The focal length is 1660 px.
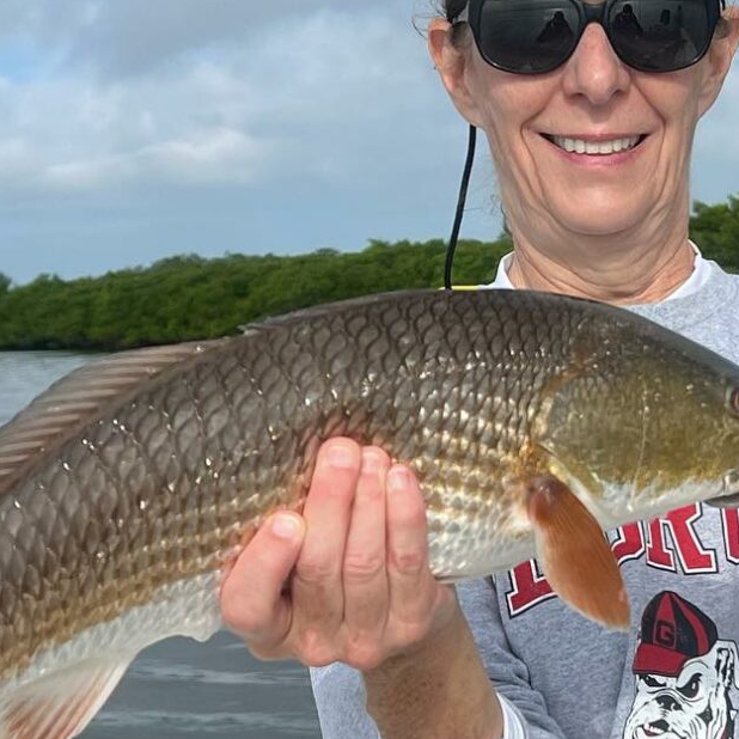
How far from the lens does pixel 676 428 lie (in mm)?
2364

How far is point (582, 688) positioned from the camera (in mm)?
2336

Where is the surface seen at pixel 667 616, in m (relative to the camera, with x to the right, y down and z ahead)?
(0.41, 0.34, 2.29)

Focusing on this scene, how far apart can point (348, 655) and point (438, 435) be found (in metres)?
0.38

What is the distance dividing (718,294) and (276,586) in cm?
94

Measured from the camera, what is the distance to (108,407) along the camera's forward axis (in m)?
2.38

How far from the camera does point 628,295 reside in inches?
106

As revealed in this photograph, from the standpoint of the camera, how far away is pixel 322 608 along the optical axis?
2.14 meters

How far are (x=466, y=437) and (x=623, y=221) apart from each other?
0.41 metres

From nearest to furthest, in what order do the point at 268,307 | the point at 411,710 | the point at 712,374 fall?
the point at 411,710 < the point at 712,374 < the point at 268,307

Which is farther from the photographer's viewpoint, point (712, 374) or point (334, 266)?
point (334, 266)

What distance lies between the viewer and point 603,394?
2439mm

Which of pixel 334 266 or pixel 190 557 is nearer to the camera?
pixel 190 557

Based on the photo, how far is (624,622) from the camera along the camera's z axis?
217cm

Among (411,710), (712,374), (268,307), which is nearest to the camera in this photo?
(411,710)

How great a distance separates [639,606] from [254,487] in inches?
22.5

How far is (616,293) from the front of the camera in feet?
8.82

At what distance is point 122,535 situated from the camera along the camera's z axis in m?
2.34

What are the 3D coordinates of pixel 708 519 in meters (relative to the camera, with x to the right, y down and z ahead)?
(0.51, 0.23, 2.50)

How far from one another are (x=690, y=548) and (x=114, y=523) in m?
0.84

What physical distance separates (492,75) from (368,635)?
0.92 meters

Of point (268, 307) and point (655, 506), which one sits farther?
point (268, 307)

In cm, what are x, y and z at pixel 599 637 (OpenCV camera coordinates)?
(33, 38, 237)
